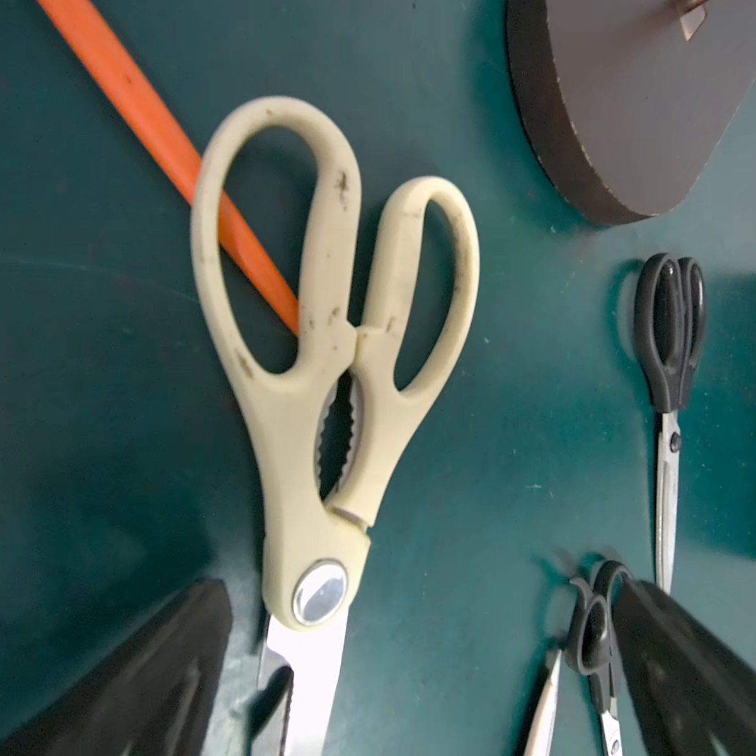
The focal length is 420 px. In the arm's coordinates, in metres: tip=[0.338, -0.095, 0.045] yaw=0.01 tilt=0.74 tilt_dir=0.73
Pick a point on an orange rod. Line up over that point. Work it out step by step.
Orange rod: at (264, 271)
Where the gripper would land: (373, 564)
Gap right in the image: about -0.027 m
Gap up in the image: about 0.072 m
Image right, in the arm's axes = (cos(yaw), sin(yaw)) = (cos(0.01), sin(0.01)) = (1.000, 0.010)
Image up, in the arm's axes = (-sin(yaw), cos(yaw)) = (-0.010, 1.000)
Move = gap right * image right + gap up * image up = -0.027 * (1.000, 0.010) + 0.072 * (-0.010, 1.000) = (-0.028, 0.072) m
Target = tip + move = (0.338, -0.095) + (-0.028, 0.072) = (0.310, -0.023) m
Distance to move = sqrt((-0.028)^2 + 0.072^2) = 0.077 m
Lined up to begin with (within 0.02 m)? 0.077 >= 0.02, so no
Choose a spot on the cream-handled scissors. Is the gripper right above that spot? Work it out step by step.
Cream-handled scissors: at (314, 547)
Where the gripper would land: (373, 564)
Gap right in the image: about -0.017 m
Gap up in the image: about 0.009 m
Image right, in the arm's axes = (cos(yaw), sin(yaw)) = (cos(0.01), sin(0.01)) = (1.000, 0.010)
Image up, in the arm's axes = (-sin(yaw), cos(yaw)) = (-0.010, 1.000)
Move = gap right * image right + gap up * image up = -0.017 * (1.000, 0.010) + 0.009 * (-0.010, 1.000) = (-0.017, 0.009) m
Target = tip + move = (0.338, -0.095) + (-0.017, 0.009) = (0.321, -0.086) m
Distance to move = sqrt((-0.017)^2 + 0.009^2) = 0.019 m
Lined up (within 0.02 m)? 0.019 < 0.02, so yes
